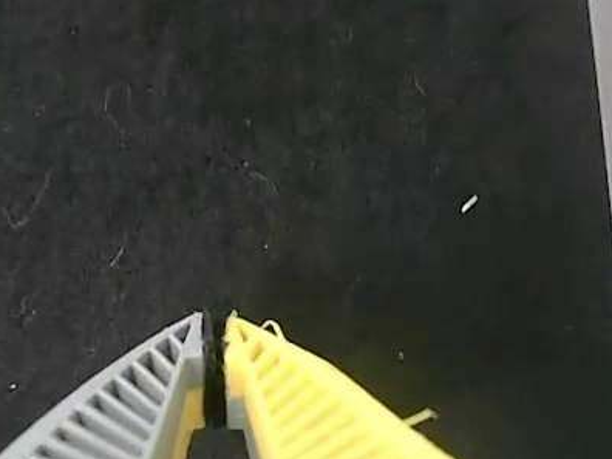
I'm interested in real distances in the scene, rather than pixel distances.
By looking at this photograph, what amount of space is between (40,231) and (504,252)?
0.327 feet

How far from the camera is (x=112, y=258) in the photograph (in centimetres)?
15.1

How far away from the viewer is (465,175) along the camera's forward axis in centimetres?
15.1

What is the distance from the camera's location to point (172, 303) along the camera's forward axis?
5.88 inches

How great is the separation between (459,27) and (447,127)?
2.3cm

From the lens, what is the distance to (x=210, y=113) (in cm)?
15.5

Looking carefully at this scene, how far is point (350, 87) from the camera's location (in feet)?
0.508

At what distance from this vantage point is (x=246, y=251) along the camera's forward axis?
0.494 ft

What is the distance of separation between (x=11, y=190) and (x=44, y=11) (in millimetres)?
43

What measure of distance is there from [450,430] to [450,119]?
6.5 centimetres

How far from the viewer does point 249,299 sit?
0.149 meters

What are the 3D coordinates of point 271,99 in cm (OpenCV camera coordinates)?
(-0.8, -2.9, 15.5)

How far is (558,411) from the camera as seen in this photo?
143 mm

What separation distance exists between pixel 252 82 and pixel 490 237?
0.202 ft

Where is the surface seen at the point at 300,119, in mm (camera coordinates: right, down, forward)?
(-1, -24, 154)

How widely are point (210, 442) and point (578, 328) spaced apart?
79mm

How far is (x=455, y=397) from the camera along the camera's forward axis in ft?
0.473

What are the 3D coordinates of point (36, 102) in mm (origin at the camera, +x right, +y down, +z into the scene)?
(-61, -29, 158)
